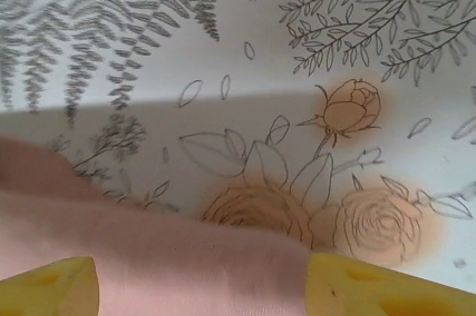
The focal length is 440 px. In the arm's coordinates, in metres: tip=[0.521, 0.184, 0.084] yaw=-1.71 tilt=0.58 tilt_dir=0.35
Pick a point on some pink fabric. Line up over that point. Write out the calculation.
Pink fabric: pixel (204, 299)
Spot straight below the gripper: (238, 236)
Gap right in the picture ≈ -0.010 m
Gap up in the picture ≈ -0.017 m
Picture right, in the arm's axes = (cos(yaw), sin(yaw)) = (cos(-1.71), sin(-1.71)) = (-0.139, -0.990)
Picture up, in the arm's axes = (-sin(yaw), cos(yaw)) = (0.990, -0.139)
Move = gap right × picture right + gap up × picture up = -0.010 × (-0.139, -0.990) + (-0.017) × (0.990, -0.139) = (-0.015, 0.012) m
Target = tip + move = (0.521, 0.184) + (-0.015, 0.012) = (0.506, 0.196) m
Distance to move = √((-0.015)² + 0.012²) = 0.019 m
Lined up already (within 0.02 m)? 0.019 < 0.02, so yes
